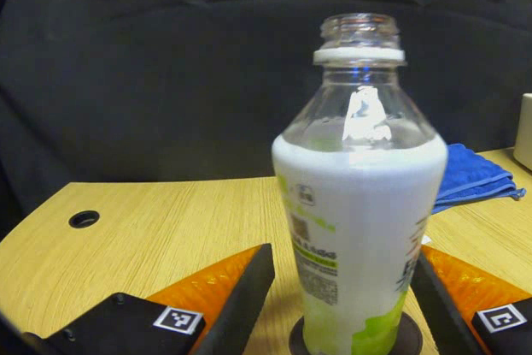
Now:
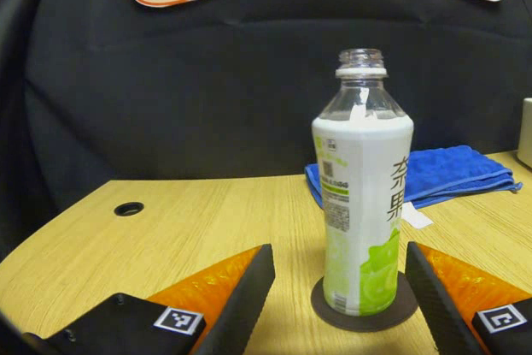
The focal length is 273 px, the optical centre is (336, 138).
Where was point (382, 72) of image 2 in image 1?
[396, 56]
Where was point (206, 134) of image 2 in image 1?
[167, 131]
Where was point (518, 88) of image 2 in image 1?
[516, 82]
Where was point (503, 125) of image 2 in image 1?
[498, 121]
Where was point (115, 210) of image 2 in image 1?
[72, 221]
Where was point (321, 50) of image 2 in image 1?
[296, 35]
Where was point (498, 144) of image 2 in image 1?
[492, 142]
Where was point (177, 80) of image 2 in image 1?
[135, 70]
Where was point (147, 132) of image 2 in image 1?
[105, 129]
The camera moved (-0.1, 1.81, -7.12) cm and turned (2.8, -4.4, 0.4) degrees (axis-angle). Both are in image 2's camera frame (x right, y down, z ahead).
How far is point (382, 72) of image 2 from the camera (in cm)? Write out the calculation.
Same point in image 1: (396, 56)
Lens distortion: too large to triangulate
Estimated depth: about 16.2 cm
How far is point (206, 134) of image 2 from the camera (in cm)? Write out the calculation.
Same point in image 1: (167, 131)
Lens distortion: too large to triangulate
Estimated depth: about 51.3 cm
